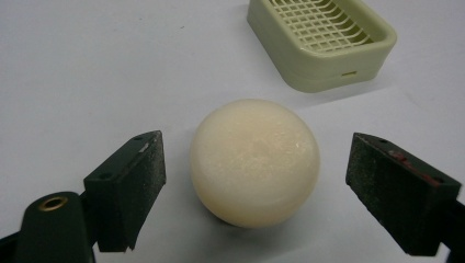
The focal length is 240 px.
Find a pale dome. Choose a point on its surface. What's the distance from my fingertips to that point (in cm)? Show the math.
Where the fingertips would meet: pixel (252, 147), depth: about 11.4 cm
Pale dome: pixel (253, 162), depth: about 10.9 cm
Forward = object depth - fingertip depth = 10.9 - 11.4 = -0.5 cm
Right of the fingertips: about 0.0 cm
Down from the fingertips: about 0.7 cm
Straight-line distance = sqrt(forward^2 + right^2 + down^2) = sqrt((-0.5)^2 + 0.0^2 + 0.7^2) = 0.9 cm
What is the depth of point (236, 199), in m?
0.103
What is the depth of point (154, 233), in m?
0.125
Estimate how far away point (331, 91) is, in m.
0.188
